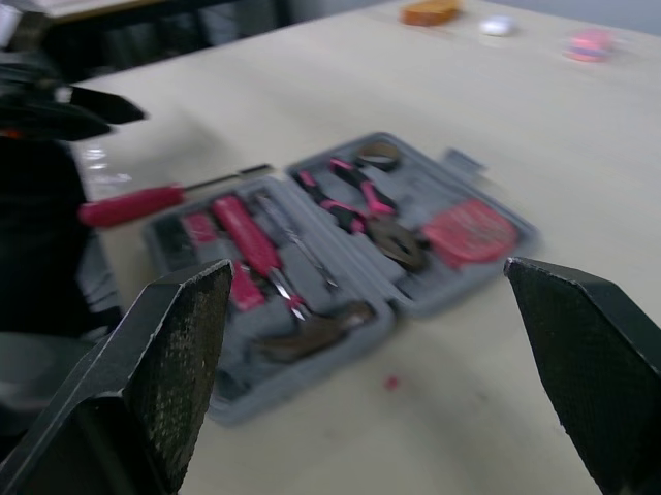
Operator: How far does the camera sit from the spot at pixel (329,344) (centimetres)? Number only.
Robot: 23.3
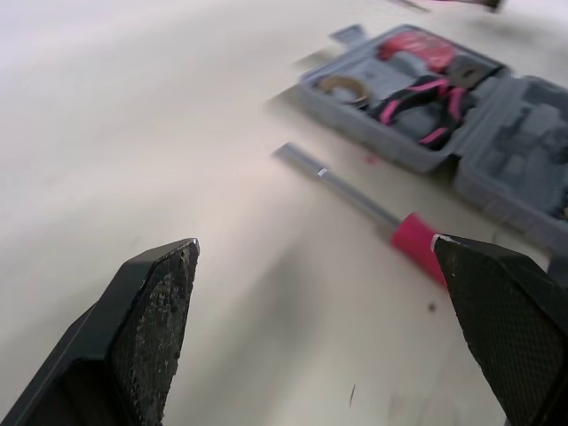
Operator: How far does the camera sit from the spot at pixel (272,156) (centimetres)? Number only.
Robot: 21.4
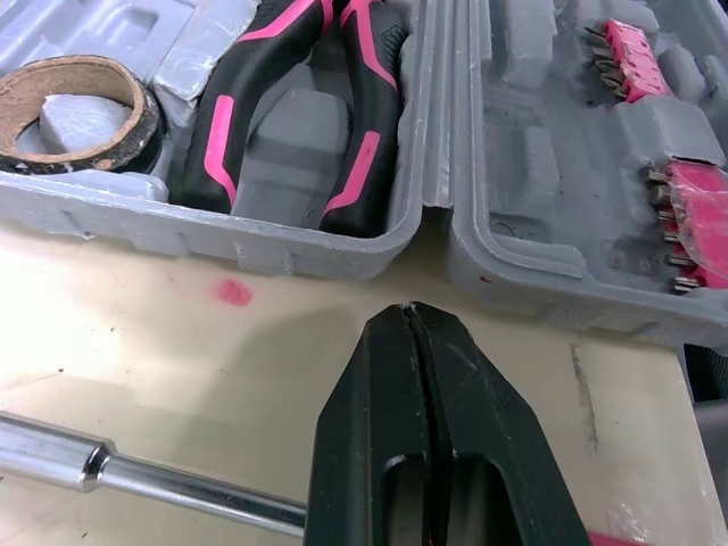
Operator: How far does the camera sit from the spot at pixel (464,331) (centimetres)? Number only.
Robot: 8.1
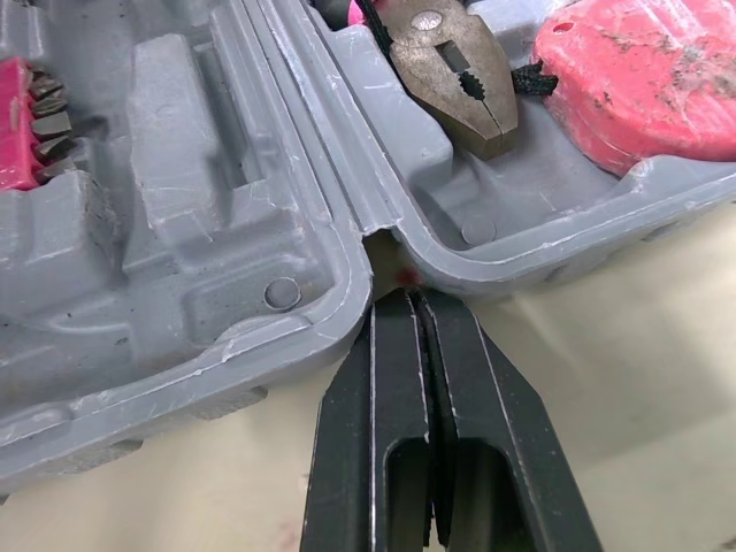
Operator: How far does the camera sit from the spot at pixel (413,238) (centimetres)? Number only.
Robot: 8.5
